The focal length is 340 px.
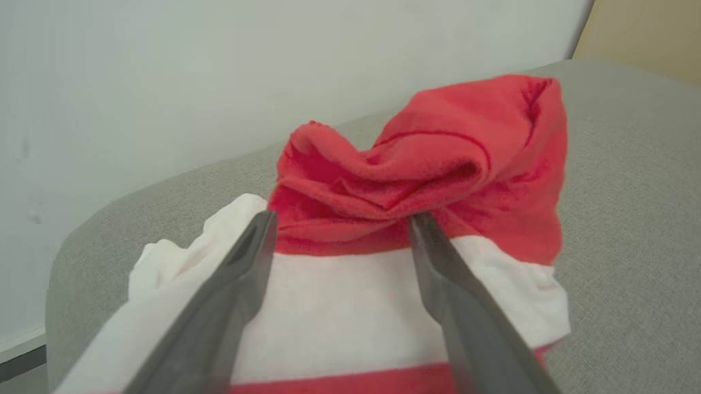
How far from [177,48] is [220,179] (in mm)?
227

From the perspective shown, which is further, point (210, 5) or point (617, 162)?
point (210, 5)

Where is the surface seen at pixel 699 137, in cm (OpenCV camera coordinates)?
(37.5, -6.4, 33.8)

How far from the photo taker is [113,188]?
44.0 centimetres

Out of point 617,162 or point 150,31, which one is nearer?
point 617,162

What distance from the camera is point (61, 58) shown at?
1.120ft

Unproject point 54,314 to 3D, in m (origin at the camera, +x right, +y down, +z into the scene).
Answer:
(-0.186, 0.073, 0.199)

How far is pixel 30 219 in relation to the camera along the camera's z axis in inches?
15.89

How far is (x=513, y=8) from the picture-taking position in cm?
65.1

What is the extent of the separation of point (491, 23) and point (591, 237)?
0.564 metres

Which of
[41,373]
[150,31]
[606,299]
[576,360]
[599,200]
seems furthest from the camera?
[41,373]

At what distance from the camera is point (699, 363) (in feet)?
0.500

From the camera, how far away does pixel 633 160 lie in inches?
11.85

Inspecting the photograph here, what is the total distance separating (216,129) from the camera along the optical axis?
474 millimetres

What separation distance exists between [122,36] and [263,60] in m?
0.160

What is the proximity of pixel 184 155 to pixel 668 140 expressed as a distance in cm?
58.3

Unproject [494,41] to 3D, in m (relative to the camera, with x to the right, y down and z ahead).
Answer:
(0.288, -0.314, 0.672)

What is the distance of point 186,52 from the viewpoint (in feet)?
1.319

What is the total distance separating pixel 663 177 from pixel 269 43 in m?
0.459

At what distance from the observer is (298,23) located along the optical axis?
0.454m

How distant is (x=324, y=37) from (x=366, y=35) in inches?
2.77

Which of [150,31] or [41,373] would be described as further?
[41,373]

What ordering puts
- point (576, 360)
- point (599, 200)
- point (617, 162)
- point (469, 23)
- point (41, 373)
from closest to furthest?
point (576, 360)
point (599, 200)
point (617, 162)
point (41, 373)
point (469, 23)
